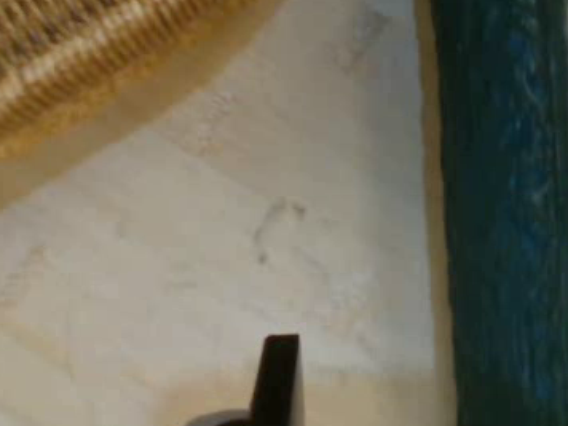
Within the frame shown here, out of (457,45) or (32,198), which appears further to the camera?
(32,198)

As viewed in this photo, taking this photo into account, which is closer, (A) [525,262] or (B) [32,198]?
(A) [525,262]

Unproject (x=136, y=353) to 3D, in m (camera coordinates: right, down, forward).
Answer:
(-0.045, 0.043, 0.298)

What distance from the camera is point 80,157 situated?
1.041ft

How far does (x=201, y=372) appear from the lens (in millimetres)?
293

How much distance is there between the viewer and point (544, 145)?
0.840 feet

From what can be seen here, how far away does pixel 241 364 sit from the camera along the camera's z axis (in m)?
0.292

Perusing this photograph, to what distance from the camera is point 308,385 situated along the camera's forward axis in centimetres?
28.7

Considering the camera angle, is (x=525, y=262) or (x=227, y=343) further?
(x=227, y=343)

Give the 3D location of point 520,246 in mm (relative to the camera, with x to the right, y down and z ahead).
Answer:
(63, 9, 254)

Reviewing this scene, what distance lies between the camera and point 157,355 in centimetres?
29.7

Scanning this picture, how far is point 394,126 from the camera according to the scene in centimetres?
30.2

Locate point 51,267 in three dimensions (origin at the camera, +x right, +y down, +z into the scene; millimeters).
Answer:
(-73, 17, 310)

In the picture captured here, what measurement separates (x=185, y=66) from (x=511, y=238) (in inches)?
4.95

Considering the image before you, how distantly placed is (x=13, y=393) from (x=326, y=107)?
0.130 meters

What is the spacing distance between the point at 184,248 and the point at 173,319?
23 millimetres

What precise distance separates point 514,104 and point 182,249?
0.112 metres

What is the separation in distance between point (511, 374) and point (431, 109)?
0.091 meters

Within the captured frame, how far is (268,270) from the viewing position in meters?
0.298

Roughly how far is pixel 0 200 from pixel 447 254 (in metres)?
0.146

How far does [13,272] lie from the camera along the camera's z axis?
0.311 metres
